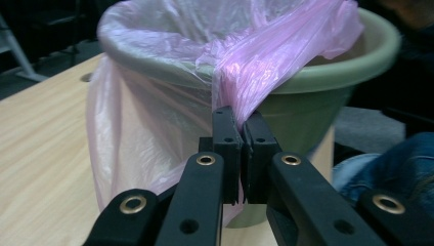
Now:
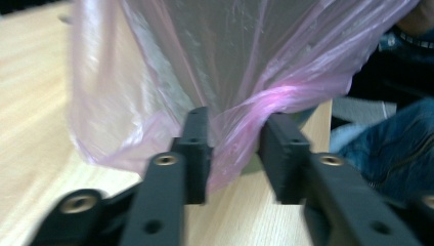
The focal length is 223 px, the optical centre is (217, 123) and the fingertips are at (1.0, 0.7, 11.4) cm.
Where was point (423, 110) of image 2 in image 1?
[419, 146]
